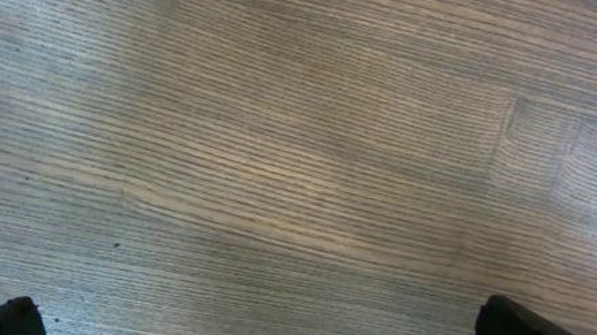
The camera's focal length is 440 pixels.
Is the spot at pixel x=143, y=71 at less than 30 cm from the camera? Answer yes or no.
Answer:
Yes.
The spot at pixel x=460, y=232 — depth? Give it in centimeters. Leave out the unit.
Answer:
22.3
How far does the spot at pixel x=520, y=210 lie from the point of view of this shot? Give it in centimeters. Leave out the unit.
Answer:
22.7
